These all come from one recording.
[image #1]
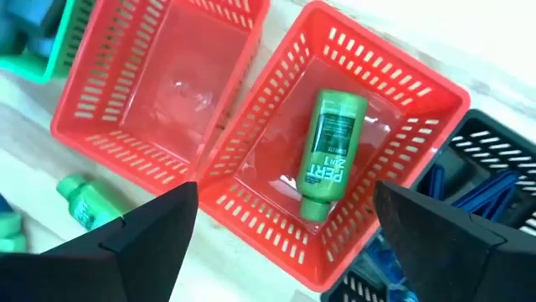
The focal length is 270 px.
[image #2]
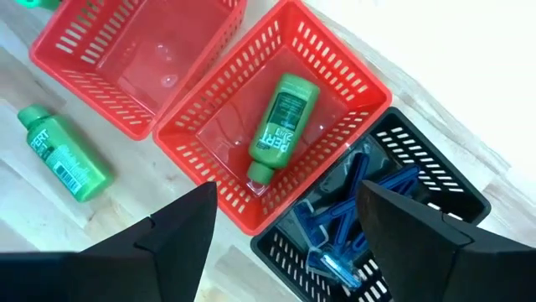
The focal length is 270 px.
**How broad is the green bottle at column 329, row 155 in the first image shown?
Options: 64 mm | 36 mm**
36 mm

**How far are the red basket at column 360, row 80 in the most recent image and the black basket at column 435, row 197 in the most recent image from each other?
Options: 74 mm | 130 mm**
130 mm

